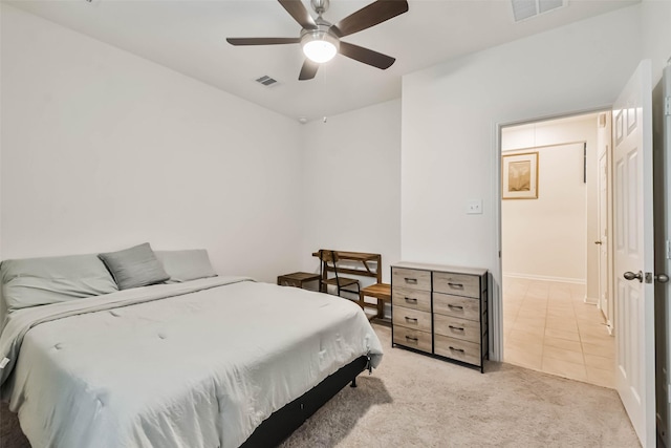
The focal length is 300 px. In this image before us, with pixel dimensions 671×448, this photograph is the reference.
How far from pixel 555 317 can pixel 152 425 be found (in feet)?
14.7

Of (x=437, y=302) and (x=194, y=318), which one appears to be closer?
(x=194, y=318)

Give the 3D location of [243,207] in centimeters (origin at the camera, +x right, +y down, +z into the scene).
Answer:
(-124, -23, 400)

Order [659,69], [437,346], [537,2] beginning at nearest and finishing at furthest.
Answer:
[659,69], [537,2], [437,346]

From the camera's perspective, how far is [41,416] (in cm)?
127

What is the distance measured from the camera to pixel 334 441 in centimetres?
171

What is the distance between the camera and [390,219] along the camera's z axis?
13.0ft

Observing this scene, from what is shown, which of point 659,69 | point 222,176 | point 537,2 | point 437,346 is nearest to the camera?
point 659,69

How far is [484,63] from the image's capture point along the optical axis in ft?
9.21

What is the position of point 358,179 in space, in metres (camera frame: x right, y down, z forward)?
(0.33, -0.64, 4.29)

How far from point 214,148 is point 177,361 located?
2918mm

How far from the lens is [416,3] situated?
2.17 m

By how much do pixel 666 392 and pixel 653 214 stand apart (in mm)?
997

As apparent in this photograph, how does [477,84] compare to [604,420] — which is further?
[477,84]

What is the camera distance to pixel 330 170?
15.0 feet

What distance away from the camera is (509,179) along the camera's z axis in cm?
612

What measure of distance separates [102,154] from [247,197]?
165cm

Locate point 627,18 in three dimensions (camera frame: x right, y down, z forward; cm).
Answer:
(219, -154, 223)

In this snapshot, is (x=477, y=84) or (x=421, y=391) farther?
(x=477, y=84)

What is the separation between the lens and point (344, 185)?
443cm

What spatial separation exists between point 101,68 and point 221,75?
108 centimetres

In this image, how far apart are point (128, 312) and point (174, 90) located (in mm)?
2432

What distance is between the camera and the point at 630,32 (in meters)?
2.23
